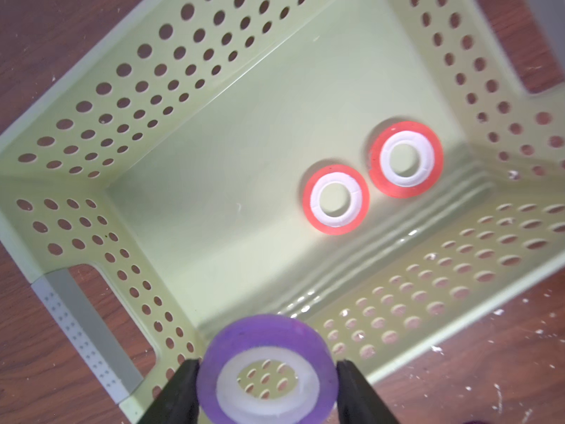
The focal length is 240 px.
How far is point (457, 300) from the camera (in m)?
0.128
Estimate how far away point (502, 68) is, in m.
0.148
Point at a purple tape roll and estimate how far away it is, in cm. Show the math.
Location: (261, 337)
Opposite edges: (200, 369), (335, 369)
Size in the image = 335 - 200 = 135 px
Actual size: about 4.7 cm
Distance = focal length * actual size / size in the image = 240 * 4.7 / 135 = 8.4 cm
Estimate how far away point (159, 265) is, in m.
0.208
